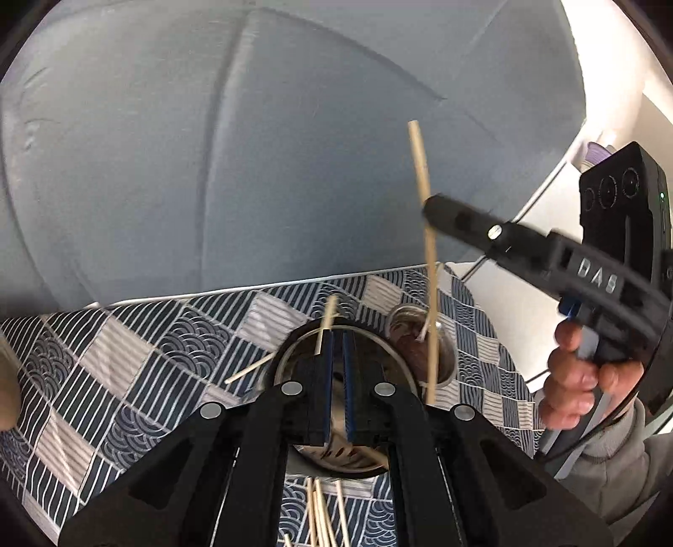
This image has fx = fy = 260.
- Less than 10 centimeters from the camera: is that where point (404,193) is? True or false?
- false
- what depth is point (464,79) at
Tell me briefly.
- About 19.1 centimeters.
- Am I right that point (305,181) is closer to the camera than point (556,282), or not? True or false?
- false
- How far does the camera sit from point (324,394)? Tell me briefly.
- It's roughly 7.7 centimeters from the lens.
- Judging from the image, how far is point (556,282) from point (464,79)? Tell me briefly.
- It's about 24.1 centimeters.
